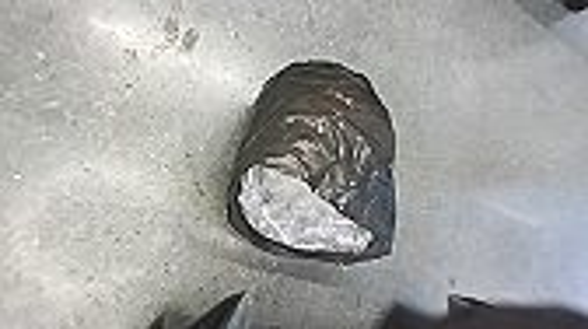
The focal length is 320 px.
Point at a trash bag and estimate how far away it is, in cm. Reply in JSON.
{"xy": [323, 141], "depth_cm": 44.0}
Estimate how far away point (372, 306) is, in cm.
73.4
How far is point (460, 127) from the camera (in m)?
0.95
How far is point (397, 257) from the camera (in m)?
0.79
